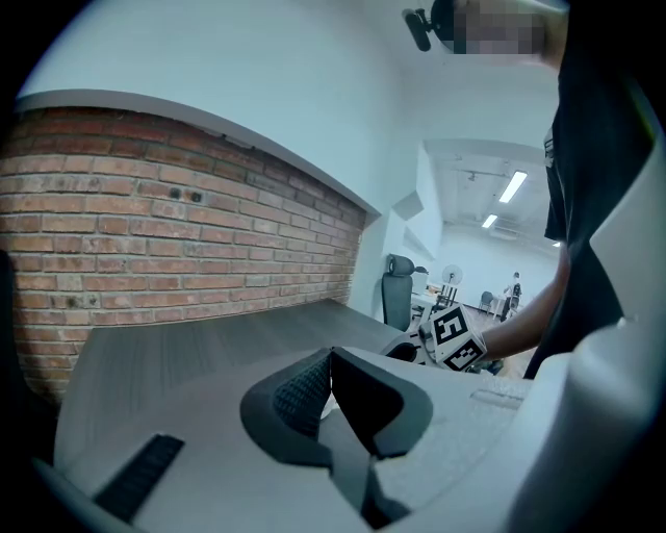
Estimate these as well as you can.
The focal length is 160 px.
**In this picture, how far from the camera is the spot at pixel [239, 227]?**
0.525 m

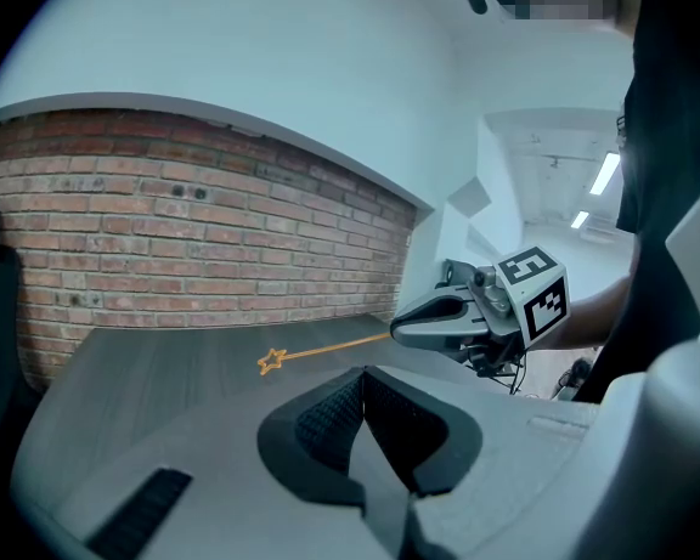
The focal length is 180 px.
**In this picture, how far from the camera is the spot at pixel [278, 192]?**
0.579 m

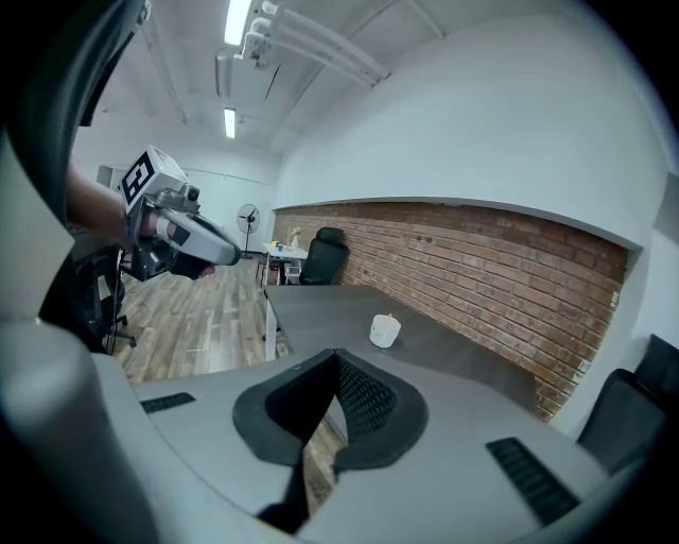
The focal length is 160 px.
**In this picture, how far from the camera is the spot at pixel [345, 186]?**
1.331 m

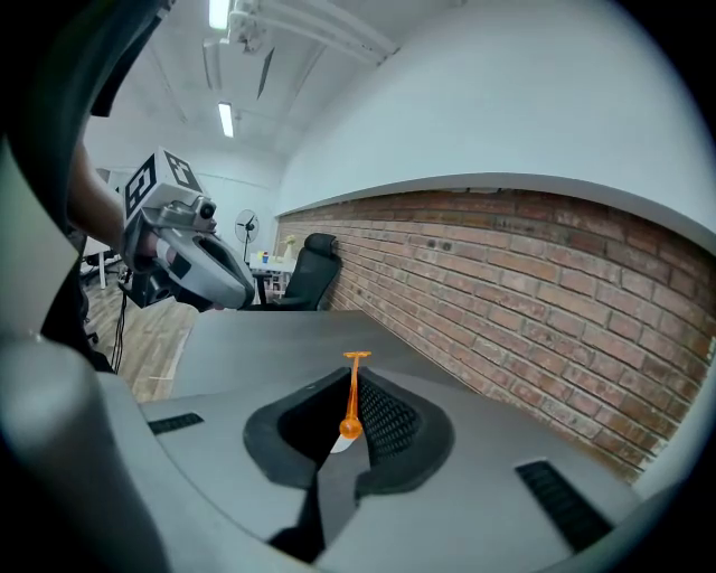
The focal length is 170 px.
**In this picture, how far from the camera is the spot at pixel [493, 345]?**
0.435 m

